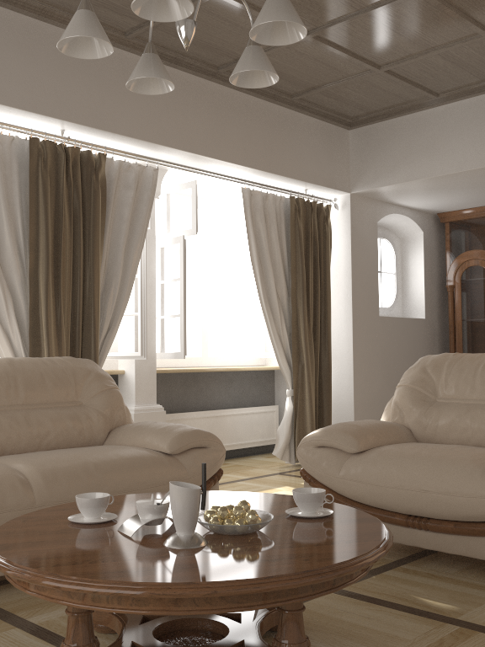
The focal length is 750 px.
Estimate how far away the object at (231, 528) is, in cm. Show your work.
Edges: (199, 523), (273, 517)
Physical span ≈ 21.1 cm
Span in pixels = √((273 - 199)² + (523 - 517)²) = 74 px
Depth = focal length × physical span / span in pixels = 750 × 21.1 / 74 = 213.9 cm
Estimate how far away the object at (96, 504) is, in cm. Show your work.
Edges: (75, 499), (112, 499)
Physical span ≈ 11.5 cm
Span in pixels = 112 - 75 = 37 px
Depth = focal length × physical span / span in pixels = 750 × 11.5 / 37 = 233.1 cm
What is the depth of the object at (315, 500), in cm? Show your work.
Edges: (293, 499), (333, 499)
Physical span ≈ 12.5 cm
Span in pixels = 333 - 293 = 40 px
Depth = focal length × physical span / span in pixels = 750 × 12.5 / 40 = 234.4 cm
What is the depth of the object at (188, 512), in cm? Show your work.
Edges: (186, 482), (184, 549)
Physical span ≈ 18.0 cm
Span in pixels = √((186 - 184)² + (549 - 482)²) = 67 px
Depth = focal length × physical span / span in pixels = 750 × 18.0 / 67 = 201.5 cm
